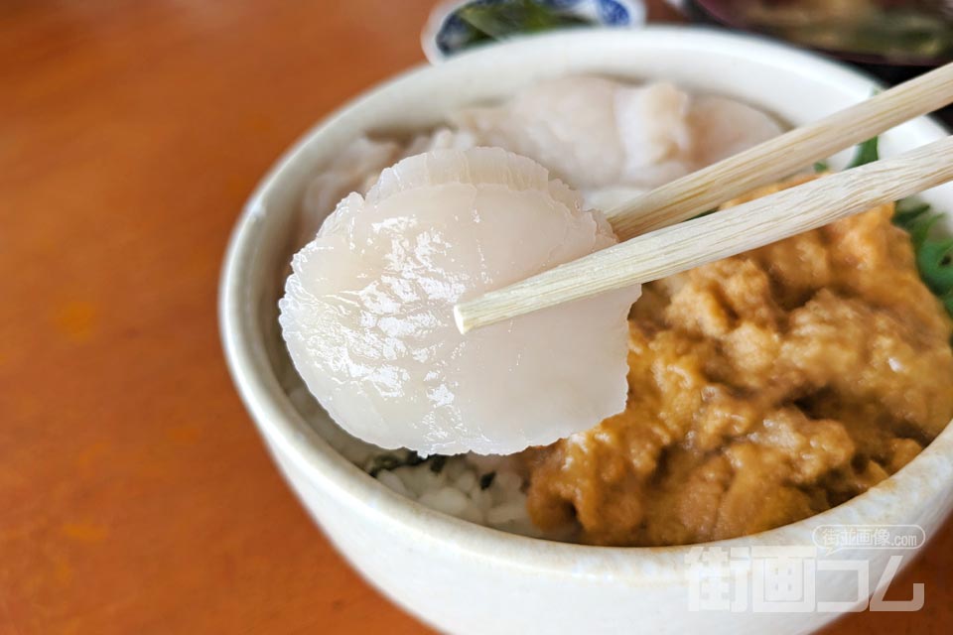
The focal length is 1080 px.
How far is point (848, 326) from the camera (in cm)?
18.7
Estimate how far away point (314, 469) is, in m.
0.18
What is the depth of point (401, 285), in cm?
16.3
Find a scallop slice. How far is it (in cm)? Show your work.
Position in the image: (413, 297)
Edge pixels: (288, 279), (624, 341)
Size in pixels = √((624 - 288)² + (341 - 279)²) = 342 px
Physical size ≈ 5.2 cm
Distance = focal length · physical size / size in pixels = 1080 · 5.2 / 342 = 16.4 cm
